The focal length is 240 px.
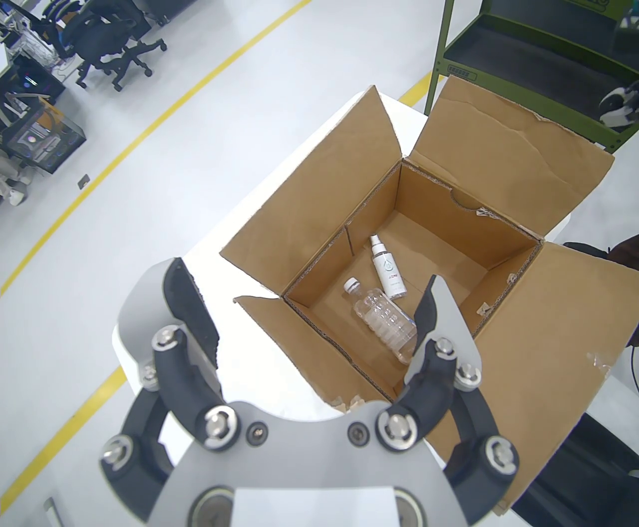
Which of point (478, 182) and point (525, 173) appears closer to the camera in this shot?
point (525, 173)

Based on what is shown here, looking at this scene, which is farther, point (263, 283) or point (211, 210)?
point (211, 210)

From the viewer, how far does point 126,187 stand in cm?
169.2

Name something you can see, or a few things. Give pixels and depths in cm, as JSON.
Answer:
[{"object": "box", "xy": [500, 148], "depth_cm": 30.1}]

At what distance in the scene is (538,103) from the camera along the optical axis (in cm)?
69.8

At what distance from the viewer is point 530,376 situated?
23.6 cm

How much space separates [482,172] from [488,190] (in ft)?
0.087

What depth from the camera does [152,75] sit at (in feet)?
6.836

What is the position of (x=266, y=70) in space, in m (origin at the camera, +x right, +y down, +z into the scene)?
(-0.339, -1.485, 1.747)

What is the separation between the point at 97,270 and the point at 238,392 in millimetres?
1648

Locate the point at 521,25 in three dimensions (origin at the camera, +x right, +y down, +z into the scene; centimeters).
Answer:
(80.5, -91.8, 77.7)

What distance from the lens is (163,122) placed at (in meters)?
1.829

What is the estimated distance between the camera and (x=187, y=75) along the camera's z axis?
1.951m

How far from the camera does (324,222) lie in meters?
0.358

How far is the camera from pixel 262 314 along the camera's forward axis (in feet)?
0.873

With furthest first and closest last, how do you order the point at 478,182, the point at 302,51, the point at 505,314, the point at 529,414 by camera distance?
1. the point at 302,51
2. the point at 478,182
3. the point at 505,314
4. the point at 529,414

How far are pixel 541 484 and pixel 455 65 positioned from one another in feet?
4.303

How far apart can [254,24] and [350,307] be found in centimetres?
274.1
